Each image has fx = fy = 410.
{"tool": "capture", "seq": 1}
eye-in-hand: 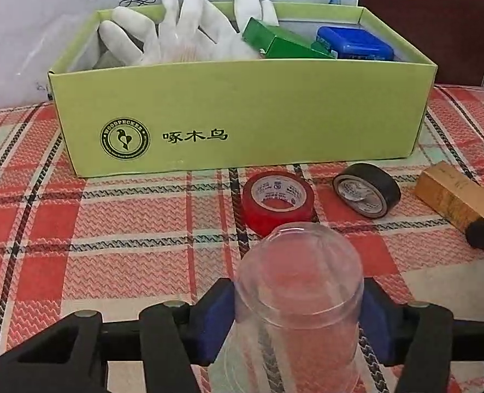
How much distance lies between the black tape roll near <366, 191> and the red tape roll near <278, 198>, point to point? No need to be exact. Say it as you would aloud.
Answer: sixty millimetres
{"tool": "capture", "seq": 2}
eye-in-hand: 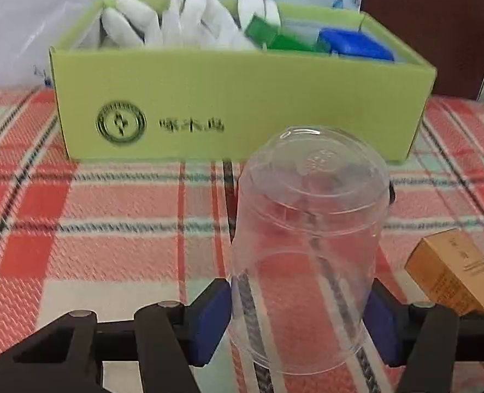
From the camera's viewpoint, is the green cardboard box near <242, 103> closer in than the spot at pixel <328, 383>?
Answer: no
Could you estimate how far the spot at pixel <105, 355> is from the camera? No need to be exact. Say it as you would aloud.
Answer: ninety-three millimetres
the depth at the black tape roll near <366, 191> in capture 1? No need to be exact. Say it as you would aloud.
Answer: two hundred sixty-three millimetres
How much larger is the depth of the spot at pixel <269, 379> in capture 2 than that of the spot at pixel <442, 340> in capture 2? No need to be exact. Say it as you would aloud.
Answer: ninety-six millimetres
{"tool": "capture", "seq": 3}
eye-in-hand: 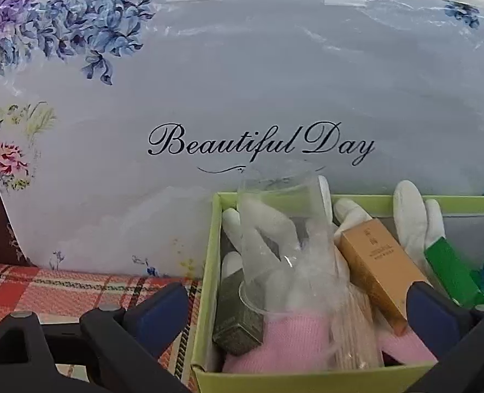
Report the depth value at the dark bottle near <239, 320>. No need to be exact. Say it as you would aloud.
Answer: two hundred thirty-five millimetres
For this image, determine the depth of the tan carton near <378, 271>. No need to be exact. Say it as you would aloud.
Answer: two hundred forty-five millimetres
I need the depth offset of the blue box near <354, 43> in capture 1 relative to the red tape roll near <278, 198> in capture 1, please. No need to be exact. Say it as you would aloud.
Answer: fifty-two millimetres
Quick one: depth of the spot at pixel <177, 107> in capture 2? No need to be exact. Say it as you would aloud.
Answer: two hundred seventy millimetres
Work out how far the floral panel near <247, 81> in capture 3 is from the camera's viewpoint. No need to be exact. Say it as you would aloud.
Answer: two hundred seventy-seven millimetres
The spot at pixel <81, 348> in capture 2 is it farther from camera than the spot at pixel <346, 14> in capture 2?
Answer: no
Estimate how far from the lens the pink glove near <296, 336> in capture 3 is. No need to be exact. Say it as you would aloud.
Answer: two hundred thirty-one millimetres
